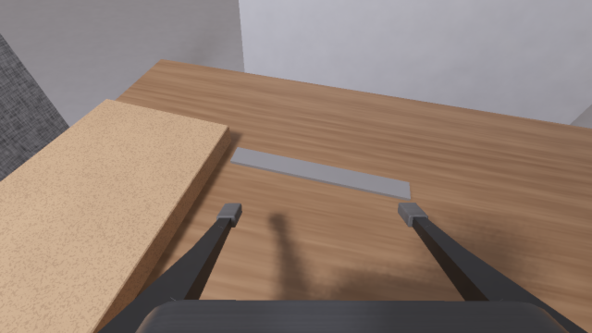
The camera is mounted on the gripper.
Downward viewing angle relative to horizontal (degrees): 49
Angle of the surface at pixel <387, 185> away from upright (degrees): 90
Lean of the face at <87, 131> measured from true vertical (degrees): 90
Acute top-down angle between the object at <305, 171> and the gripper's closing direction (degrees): 12
